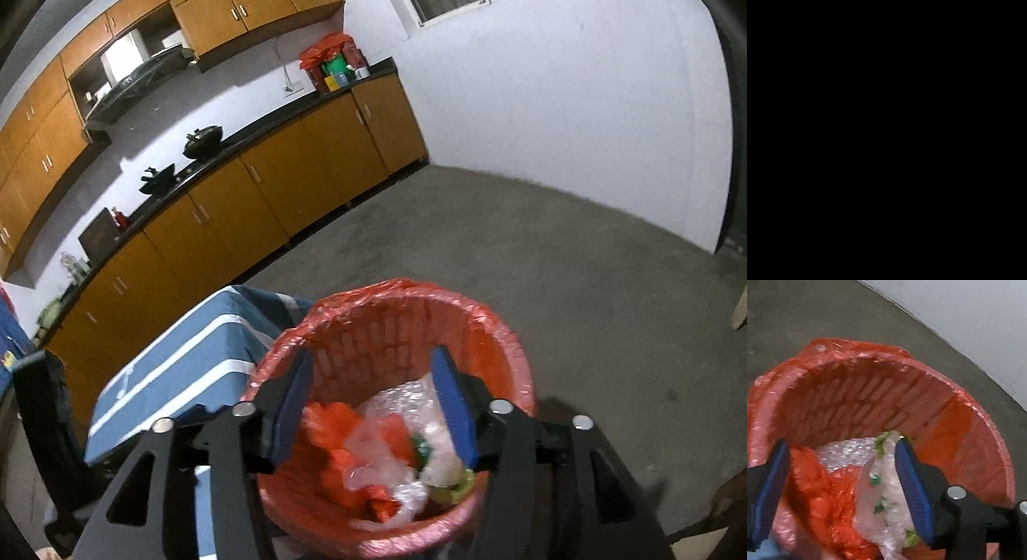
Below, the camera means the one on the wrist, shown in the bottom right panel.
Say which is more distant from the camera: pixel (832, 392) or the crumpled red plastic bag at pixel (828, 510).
pixel (832, 392)
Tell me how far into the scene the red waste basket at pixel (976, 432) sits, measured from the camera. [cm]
32.5
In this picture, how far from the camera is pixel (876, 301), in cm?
151.8
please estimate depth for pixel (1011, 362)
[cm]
127.2
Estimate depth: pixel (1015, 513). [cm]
7.5
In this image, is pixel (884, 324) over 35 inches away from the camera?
yes
